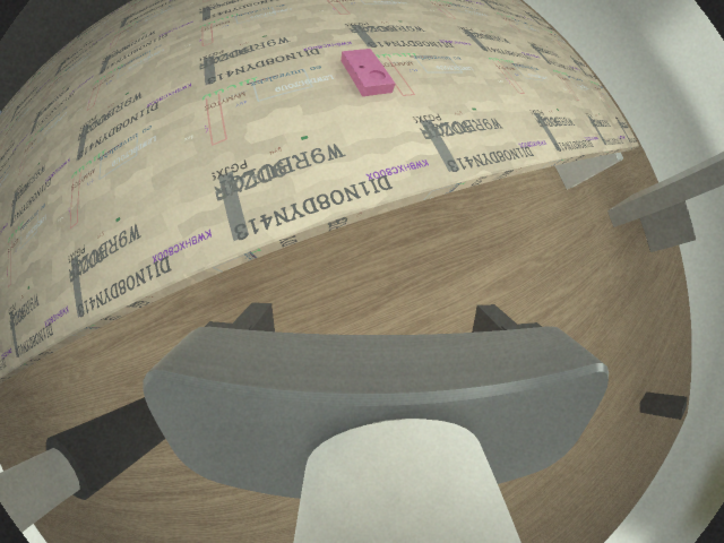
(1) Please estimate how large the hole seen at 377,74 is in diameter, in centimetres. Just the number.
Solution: 1.8
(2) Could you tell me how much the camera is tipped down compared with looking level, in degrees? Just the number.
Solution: 78
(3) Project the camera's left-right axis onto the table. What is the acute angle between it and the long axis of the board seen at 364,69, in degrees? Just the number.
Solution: 68
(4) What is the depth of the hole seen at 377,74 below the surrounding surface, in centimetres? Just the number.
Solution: 0.4
